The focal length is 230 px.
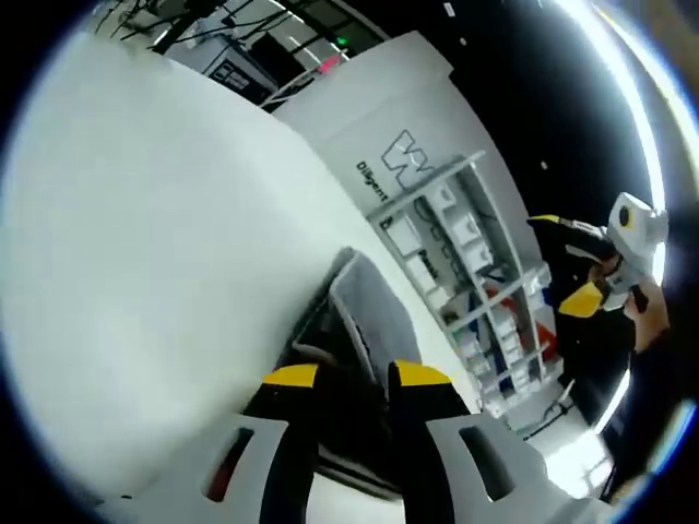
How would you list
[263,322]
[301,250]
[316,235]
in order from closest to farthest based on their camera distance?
[263,322] < [301,250] < [316,235]

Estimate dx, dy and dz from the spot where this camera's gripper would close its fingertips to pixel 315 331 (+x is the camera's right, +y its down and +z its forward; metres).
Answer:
(-0.022, -0.005, 0.019)

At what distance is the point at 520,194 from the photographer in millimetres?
2484

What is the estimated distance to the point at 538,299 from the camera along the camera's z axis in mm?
2368

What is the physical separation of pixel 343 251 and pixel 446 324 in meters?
2.765

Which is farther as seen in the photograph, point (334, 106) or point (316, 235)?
point (334, 106)

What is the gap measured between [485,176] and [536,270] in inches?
52.72

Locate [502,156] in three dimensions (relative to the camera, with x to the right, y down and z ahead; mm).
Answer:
(1956, -1375, 2353)

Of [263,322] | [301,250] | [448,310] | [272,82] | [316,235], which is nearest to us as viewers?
[263,322]

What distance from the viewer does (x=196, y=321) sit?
8.9 centimetres

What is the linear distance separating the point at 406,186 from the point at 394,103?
3.387 ft

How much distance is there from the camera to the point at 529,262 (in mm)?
2418

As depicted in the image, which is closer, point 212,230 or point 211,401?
point 211,401

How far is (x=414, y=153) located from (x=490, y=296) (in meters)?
2.137

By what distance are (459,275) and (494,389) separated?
7.483 ft

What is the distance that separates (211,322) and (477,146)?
3126mm

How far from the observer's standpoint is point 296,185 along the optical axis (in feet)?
1.210

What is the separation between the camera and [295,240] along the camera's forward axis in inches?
9.63

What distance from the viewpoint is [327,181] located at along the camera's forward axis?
675 mm

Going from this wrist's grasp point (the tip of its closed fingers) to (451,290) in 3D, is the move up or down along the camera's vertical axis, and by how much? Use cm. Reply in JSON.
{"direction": "down", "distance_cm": 34.8}

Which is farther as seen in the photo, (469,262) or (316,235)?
(469,262)

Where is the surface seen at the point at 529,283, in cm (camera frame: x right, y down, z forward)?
(215.1, 26.8, 224.2)

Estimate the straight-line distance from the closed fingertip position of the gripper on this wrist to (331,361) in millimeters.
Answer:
12

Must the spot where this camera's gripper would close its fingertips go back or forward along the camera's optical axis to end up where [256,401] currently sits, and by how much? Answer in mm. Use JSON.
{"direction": "back", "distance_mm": 54}

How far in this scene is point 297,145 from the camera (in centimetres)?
62.4

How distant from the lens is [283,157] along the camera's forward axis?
39.4 centimetres

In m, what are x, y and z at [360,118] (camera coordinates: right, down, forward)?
(0.082, -1.638, 2.296)
